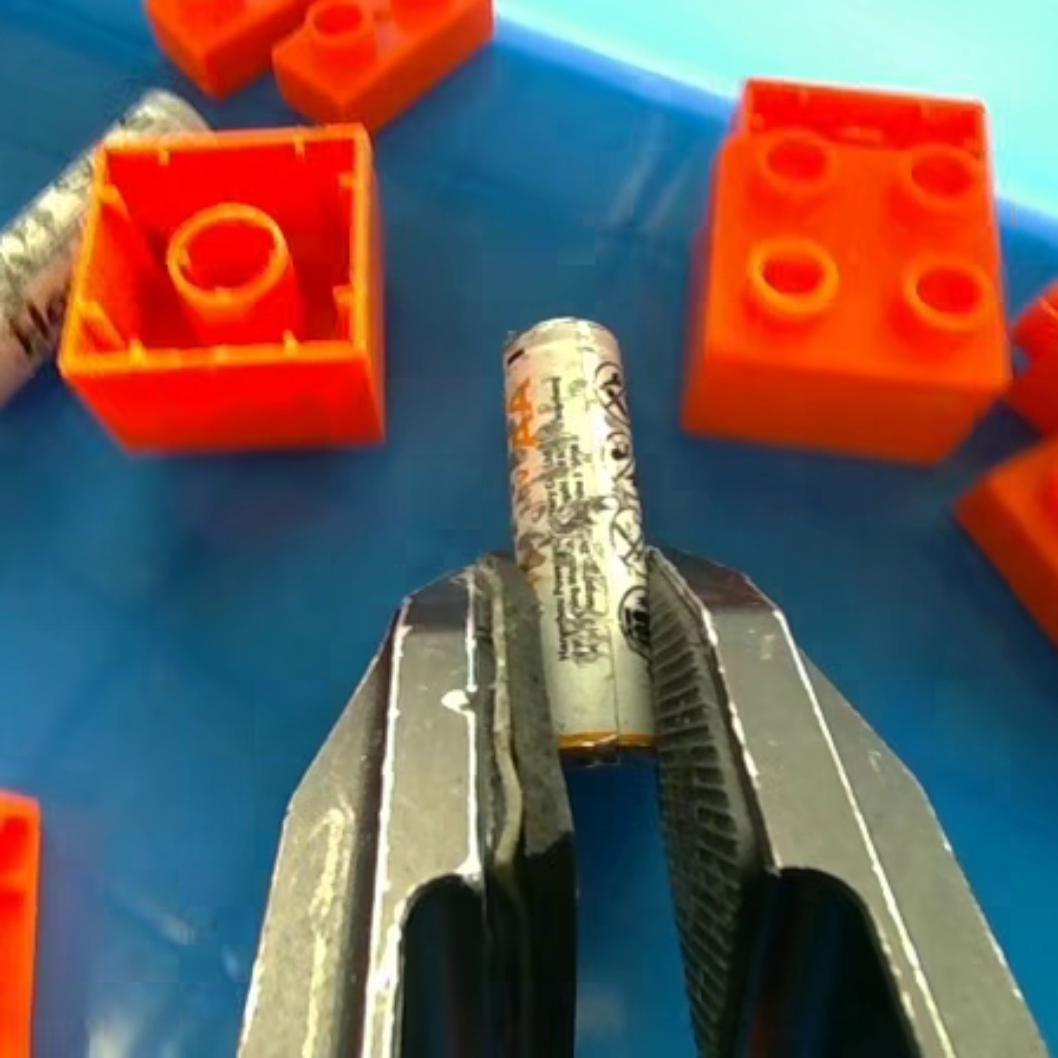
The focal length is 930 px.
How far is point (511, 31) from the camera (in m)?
0.14
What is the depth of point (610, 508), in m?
0.10
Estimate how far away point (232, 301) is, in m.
0.10
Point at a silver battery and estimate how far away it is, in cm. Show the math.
Pixel: (579, 520)
Opposite edges: (558, 319), (598, 759)
Size in the image = √((598 - 558)² + (759 - 319)²) = 442 px
Real size ≈ 4.7 cm
Depth = focal length × real size / size in the image = 930 × 4.7 / 442 = 9.9 cm
